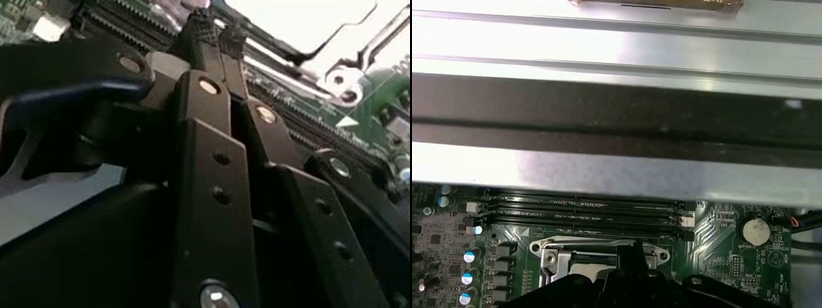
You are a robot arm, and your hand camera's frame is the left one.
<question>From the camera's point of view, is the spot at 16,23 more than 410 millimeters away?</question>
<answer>Nope</answer>
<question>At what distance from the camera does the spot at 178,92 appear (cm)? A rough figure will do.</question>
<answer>Roughly 12 centimeters from the viewpoint.</answer>
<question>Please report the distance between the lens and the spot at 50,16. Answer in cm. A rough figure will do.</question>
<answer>Its depth is about 16 centimeters.</answer>
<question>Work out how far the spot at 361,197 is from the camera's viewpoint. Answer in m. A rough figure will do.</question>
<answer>0.11 meters or so.</answer>
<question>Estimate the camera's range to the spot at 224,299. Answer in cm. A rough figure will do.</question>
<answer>It's roughly 7 centimeters from the lens.</answer>
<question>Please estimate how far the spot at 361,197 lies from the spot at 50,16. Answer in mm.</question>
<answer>Roughly 104 millimeters in a straight line.</answer>
